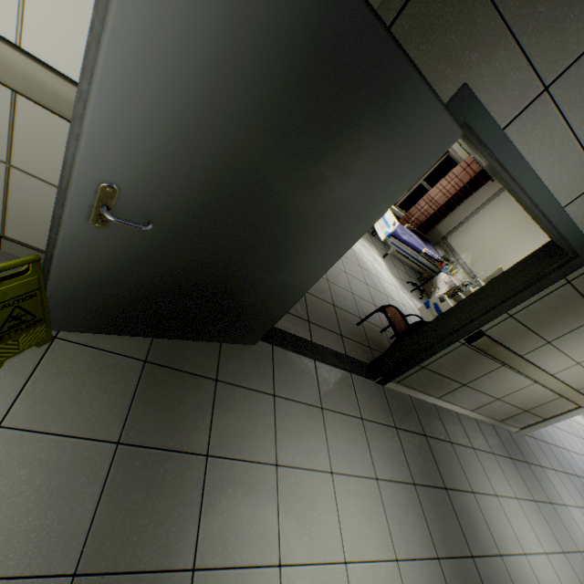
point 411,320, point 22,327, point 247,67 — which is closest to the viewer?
point 247,67

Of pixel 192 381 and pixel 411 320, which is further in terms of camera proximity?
pixel 411 320

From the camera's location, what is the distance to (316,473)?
2.12m

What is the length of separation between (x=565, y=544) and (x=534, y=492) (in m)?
0.53

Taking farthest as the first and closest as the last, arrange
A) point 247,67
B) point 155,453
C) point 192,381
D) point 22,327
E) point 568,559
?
1. point 568,559
2. point 192,381
3. point 155,453
4. point 22,327
5. point 247,67

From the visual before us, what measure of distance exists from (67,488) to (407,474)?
261cm

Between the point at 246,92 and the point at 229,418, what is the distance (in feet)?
6.10

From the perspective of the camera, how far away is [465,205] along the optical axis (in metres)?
7.41

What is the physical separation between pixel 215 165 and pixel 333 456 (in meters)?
2.23

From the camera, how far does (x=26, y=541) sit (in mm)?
1159

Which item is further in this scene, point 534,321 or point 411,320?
point 411,320

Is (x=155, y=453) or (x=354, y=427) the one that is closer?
(x=155, y=453)

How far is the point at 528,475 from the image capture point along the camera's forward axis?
4117 millimetres

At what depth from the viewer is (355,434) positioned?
8.55 feet

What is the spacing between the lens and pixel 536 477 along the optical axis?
13.8 feet

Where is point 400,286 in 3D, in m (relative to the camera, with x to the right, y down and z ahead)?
(2.24, -0.10, 6.05)

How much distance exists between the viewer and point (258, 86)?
1.03 metres

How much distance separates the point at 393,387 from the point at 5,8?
3923 mm

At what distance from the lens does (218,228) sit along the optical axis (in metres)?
1.45

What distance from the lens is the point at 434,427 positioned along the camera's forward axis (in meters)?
3.46

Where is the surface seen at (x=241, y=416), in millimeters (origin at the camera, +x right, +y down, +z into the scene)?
(-356, 876, 2055)

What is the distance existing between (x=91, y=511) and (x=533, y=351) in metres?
3.97

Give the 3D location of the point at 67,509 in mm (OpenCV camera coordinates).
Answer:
(-981, 953, 1279)
